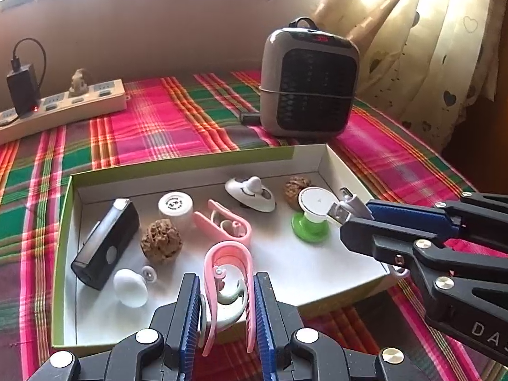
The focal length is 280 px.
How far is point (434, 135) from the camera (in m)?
0.728
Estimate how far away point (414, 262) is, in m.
0.099
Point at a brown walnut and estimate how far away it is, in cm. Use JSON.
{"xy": [161, 242], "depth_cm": 18.2}
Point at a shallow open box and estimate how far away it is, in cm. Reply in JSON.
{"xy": [66, 228], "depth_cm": 18.0}
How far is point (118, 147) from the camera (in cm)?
30.0
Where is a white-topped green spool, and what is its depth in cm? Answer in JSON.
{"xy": [310, 214], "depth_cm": 20.1}
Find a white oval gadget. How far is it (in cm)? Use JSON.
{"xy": [250, 193], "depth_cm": 22.4}
